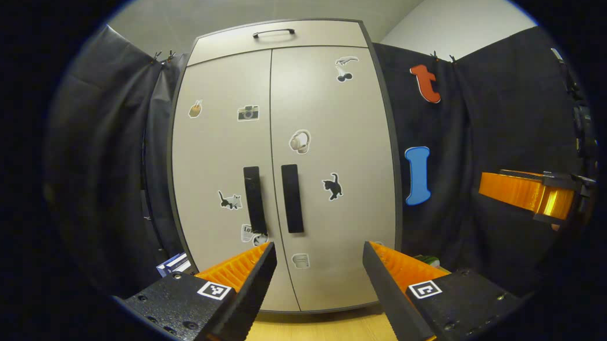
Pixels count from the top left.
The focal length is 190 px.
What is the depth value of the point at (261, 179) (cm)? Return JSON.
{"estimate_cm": 35.8}

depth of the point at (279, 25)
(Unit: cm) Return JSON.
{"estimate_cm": 37.0}

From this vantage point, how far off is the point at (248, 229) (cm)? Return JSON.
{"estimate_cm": 35.7}

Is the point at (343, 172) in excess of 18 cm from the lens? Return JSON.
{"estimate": true}

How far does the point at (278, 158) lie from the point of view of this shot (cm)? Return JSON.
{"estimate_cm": 36.0}

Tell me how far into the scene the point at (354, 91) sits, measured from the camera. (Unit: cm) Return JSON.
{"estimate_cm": 36.4}

